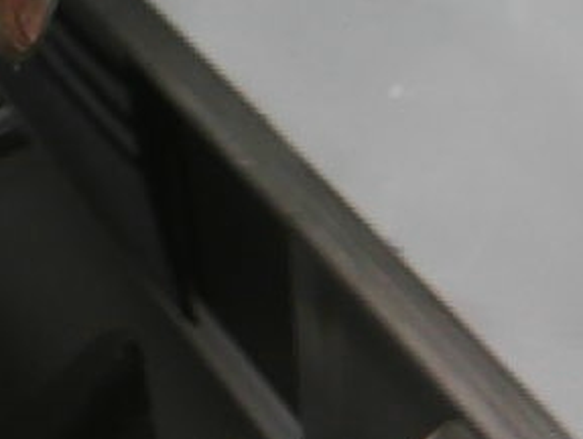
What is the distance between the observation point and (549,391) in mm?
273

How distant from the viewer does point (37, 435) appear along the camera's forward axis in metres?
0.092

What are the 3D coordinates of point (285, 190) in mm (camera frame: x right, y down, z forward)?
(-2, -9, 321)

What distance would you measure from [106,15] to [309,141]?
0.104m

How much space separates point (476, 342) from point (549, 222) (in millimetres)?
40

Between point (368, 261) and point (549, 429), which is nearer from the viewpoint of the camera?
point (549, 429)

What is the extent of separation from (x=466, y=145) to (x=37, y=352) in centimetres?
106.0

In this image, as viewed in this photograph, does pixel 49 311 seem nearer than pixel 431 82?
No

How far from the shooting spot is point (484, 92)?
28.9 centimetres

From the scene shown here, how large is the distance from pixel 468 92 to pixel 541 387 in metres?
0.087

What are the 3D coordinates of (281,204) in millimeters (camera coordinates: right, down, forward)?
(-3, -5, 320)

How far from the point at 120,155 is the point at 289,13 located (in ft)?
1.054

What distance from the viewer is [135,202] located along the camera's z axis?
2.221 ft

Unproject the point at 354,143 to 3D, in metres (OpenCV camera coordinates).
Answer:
(0.020, -0.024, 0.313)

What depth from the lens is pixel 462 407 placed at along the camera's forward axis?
0.276 meters

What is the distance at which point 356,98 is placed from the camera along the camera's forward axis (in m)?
0.314

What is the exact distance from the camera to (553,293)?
0.899 ft

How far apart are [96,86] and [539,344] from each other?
377 mm

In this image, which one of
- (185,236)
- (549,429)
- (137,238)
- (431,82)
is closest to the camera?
(549,429)

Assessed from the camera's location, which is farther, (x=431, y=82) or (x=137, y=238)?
(x=137, y=238)

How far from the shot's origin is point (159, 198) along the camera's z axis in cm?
62.5

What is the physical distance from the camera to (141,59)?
1.187ft

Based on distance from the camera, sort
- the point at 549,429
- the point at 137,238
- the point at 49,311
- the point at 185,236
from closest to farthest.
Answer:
the point at 549,429 → the point at 185,236 → the point at 137,238 → the point at 49,311
